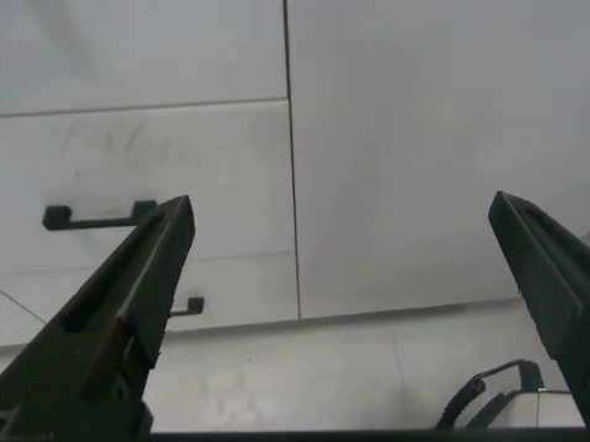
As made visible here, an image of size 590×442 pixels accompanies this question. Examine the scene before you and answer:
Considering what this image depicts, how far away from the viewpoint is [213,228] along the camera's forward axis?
0.44 m

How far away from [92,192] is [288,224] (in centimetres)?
19.2

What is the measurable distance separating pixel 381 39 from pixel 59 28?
20.6 cm

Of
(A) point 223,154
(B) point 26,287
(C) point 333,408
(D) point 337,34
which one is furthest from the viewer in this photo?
(C) point 333,408

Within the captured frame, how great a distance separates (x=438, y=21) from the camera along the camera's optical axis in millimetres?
266

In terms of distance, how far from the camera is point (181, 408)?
2.231ft

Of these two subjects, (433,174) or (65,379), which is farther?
(433,174)

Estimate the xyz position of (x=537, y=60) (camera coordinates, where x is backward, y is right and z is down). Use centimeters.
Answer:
(-29.7, 18.6, -12.3)

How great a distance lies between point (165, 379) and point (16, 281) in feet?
1.04

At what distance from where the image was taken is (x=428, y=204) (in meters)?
0.43

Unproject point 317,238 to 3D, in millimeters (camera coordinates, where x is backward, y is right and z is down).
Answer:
(-470, 27, 21)

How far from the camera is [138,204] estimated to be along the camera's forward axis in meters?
0.39

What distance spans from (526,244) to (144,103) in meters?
0.28

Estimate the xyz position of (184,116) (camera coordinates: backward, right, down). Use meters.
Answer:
(-0.313, -0.085, -0.081)

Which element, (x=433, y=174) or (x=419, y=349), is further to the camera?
(x=419, y=349)

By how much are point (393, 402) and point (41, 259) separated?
0.57 m

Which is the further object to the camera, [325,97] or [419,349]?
[419,349]

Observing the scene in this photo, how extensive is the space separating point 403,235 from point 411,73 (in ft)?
0.75

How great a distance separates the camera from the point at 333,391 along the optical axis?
0.69 metres

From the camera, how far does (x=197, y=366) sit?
71.6cm

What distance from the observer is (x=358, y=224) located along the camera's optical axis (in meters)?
0.45

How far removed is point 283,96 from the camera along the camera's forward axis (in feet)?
1.00

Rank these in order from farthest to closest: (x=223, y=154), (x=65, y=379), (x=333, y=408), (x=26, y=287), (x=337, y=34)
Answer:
(x=333, y=408)
(x=26, y=287)
(x=223, y=154)
(x=337, y=34)
(x=65, y=379)
